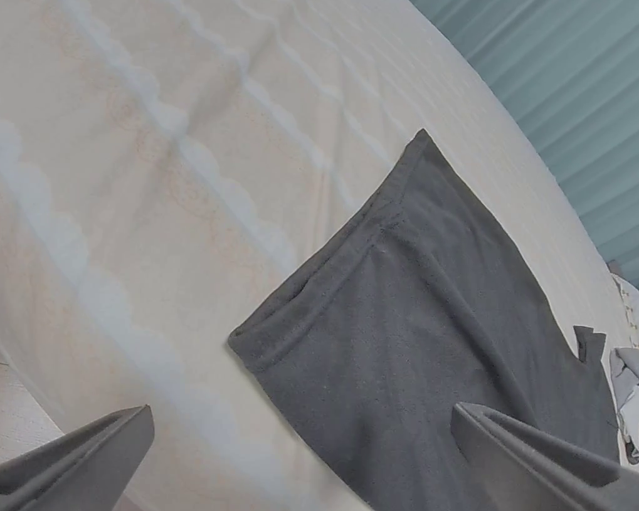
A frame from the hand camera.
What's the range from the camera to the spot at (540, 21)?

The spot at (540, 21) sits about 1.084 meters away.

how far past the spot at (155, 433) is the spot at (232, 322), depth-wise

Roughly 0.031 meters.

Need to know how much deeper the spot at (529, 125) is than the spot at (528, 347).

The gap is 1.070 meters.

